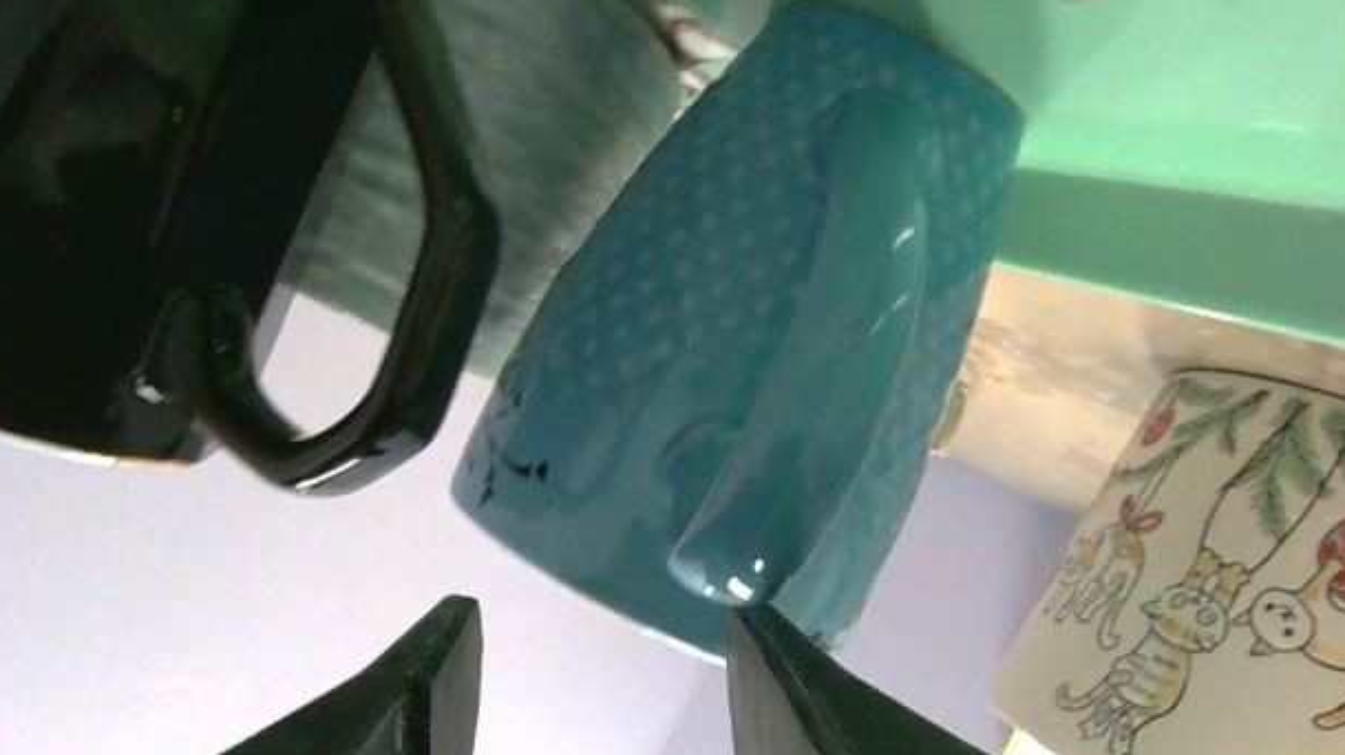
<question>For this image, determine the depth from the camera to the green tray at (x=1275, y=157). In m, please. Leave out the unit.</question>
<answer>0.135</answer>
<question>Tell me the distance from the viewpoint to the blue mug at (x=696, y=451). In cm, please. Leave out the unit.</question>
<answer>14.7</answer>
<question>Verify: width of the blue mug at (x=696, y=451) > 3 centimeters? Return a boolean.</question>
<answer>True</answer>
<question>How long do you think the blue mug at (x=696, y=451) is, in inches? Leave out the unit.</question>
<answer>4.0</answer>
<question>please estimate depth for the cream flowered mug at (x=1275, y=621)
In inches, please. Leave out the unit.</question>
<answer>8.8</answer>
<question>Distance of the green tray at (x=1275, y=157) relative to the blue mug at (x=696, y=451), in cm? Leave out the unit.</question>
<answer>9.2</answer>
